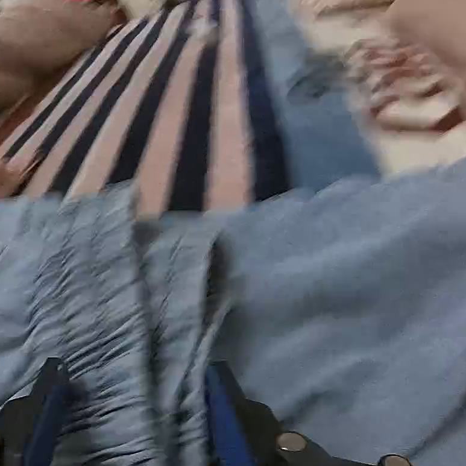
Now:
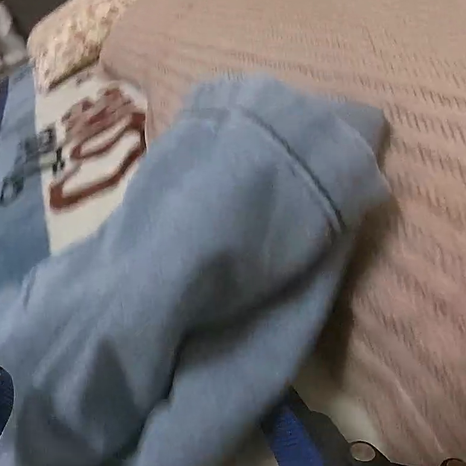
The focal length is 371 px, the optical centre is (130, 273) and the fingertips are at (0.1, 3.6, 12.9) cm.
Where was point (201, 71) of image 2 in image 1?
out of view
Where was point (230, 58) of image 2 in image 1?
out of view
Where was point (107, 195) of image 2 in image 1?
[435, 139]
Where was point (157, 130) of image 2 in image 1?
out of view
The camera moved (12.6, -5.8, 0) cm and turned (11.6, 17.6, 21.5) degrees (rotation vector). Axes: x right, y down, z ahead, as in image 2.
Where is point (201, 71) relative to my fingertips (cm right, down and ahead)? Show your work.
In image 1: out of view, so can't triangulate
Estimated depth ≈ 18.8 cm
Right of the camera ≈ 4.1 cm
Down from the camera ≈ -11.7 cm
Offset = (right, down, depth) - fingertips = (4.1, -11.7, 18.8) - (0.1, 3.6, 12.9) = (4.0, -15.3, 5.9) cm
Between the fingers? no
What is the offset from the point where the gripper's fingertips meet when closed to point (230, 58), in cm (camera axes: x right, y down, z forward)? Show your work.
In image 1: out of view, so can't triangulate
Estimated depth ≈ 16.9 cm
Right of the camera ≈ 5.3 cm
Down from the camera ≈ -11.5 cm
Offset = (right, down, depth) - fingertips = (5.3, -11.5, 16.9) - (0.1, 3.6, 12.9) = (5.2, -15.1, 4.0) cm
Between the fingers? no
